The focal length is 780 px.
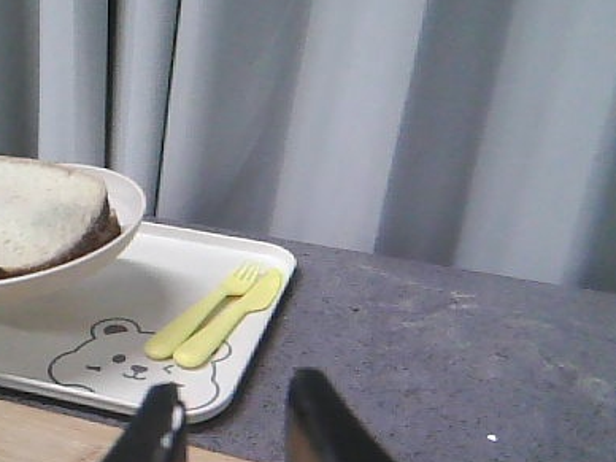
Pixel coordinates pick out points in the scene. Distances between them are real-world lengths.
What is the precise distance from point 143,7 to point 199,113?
0.107m

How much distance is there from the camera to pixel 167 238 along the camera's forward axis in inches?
27.61

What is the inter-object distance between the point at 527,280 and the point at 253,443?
1.132 feet

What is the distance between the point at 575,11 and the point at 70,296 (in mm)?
465

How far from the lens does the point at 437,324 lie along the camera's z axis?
2.035 ft

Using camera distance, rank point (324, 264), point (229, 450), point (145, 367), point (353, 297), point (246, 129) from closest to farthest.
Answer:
1. point (229, 450)
2. point (145, 367)
3. point (353, 297)
4. point (324, 264)
5. point (246, 129)

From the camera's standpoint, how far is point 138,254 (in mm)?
667

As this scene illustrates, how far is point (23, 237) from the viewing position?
0.466 m

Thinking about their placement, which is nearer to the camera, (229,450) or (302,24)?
(229,450)

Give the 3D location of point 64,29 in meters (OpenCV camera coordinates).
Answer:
(-0.224, -0.186, 0.702)

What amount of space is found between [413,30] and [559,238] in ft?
0.738

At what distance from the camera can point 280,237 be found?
2.666ft

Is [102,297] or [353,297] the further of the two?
[353,297]

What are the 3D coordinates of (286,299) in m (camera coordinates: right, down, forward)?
(-0.017, 0.055, 0.632)

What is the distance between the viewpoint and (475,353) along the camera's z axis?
586 mm

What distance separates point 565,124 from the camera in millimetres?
693

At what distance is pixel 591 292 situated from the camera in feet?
2.291

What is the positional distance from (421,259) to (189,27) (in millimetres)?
313

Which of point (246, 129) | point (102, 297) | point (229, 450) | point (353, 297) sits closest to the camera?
point (229, 450)

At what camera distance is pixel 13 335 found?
0.527m

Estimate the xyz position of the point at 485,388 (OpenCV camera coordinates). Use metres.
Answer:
(0.118, 0.106, 0.545)

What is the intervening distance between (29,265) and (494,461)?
0.296 m

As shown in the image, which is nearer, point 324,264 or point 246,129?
point 324,264
